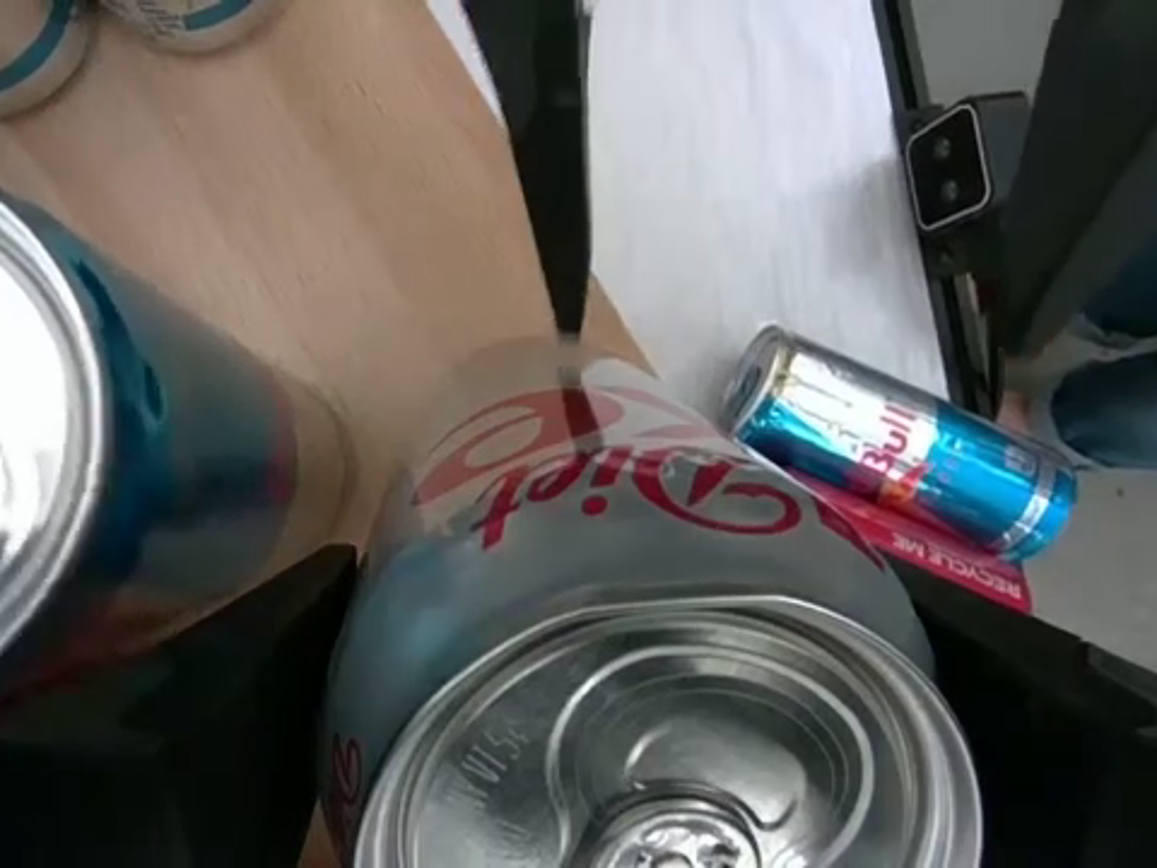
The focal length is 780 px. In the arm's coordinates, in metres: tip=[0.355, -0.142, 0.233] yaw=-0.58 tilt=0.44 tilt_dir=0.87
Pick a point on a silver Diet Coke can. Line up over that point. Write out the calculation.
Silver Diet Coke can: at (649, 676)
Where the gripper would land: (582, 577)
Offset right in the picture ≈ -0.001 m
Offset up in the picture ≈ -0.004 m
Picture right, in the arm's axes = (cos(yaw), sin(yaw)) = (cos(-0.58), sin(-0.58)) = (0.836, -0.548)
Picture up, in the arm's axes = (-sin(yaw), cos(yaw)) = (0.548, 0.836)
Move = offset right × picture right + offset up × picture up = -0.001 × (0.836, -0.548) + (-0.004) × (0.548, 0.836) = (-0.003, -0.003) m
New position = tip + move = (0.355, -0.142) + (-0.003, -0.003) = (0.352, -0.145) m
Length of the move = √((-0.003)² + (-0.003)²) = 0.004 m
Already lined up (within 0.02 m)? 0.004 < 0.02, so yes
